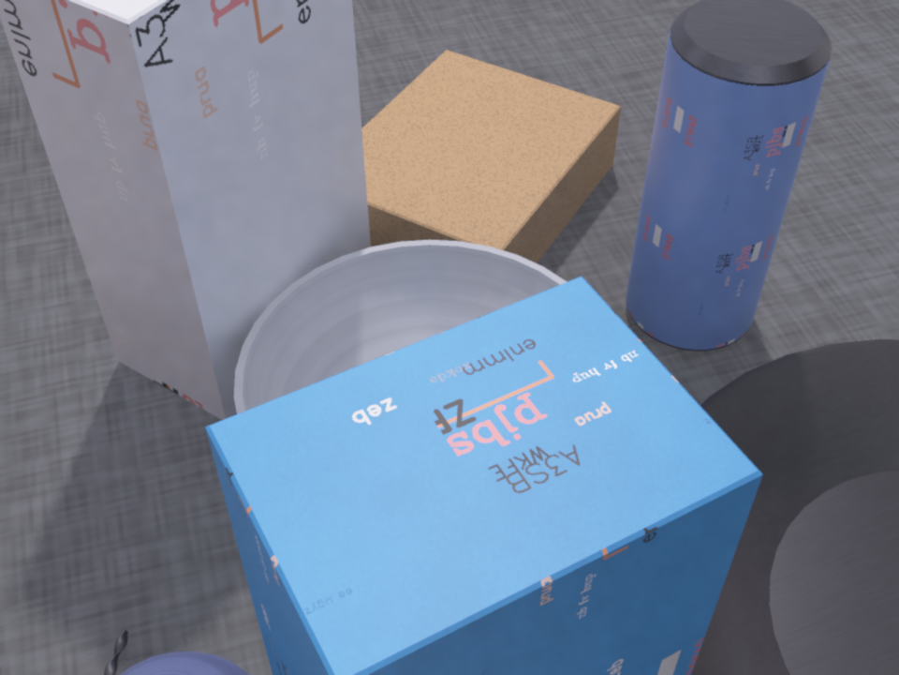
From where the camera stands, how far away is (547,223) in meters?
0.47

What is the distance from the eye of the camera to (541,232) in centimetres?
46.3

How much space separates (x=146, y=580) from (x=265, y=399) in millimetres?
74

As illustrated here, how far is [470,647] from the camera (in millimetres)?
189

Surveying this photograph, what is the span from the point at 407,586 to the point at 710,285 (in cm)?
25.1

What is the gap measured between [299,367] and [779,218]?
7.36 inches

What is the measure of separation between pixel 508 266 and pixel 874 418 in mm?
148

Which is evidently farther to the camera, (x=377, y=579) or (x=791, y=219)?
(x=791, y=219)

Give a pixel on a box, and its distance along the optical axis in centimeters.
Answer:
(484, 157), 46.8 centimeters

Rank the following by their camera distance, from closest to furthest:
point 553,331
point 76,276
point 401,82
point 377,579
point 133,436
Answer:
point 377,579, point 553,331, point 133,436, point 76,276, point 401,82

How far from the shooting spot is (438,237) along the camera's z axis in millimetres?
438

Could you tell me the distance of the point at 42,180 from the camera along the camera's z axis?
51.4 cm

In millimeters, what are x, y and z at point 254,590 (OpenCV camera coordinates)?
(-45, 58, 246)

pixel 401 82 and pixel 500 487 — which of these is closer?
pixel 500 487

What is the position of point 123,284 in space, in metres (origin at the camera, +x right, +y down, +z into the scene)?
(-0.118, -0.019, 0.388)

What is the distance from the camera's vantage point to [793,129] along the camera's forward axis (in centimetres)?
35.8

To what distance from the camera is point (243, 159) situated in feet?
1.16

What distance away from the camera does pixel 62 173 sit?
0.36m
